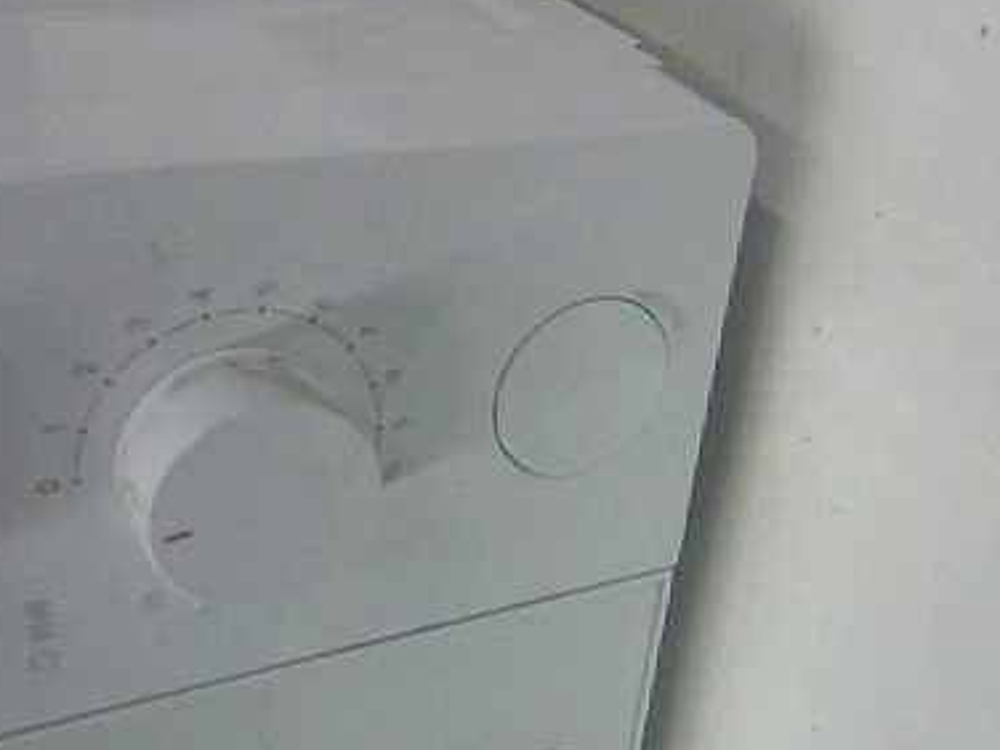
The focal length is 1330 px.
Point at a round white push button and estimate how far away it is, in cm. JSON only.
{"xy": [586, 384], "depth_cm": 22.9}
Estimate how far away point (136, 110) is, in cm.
20.0
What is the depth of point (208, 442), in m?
0.188
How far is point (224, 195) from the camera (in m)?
0.188
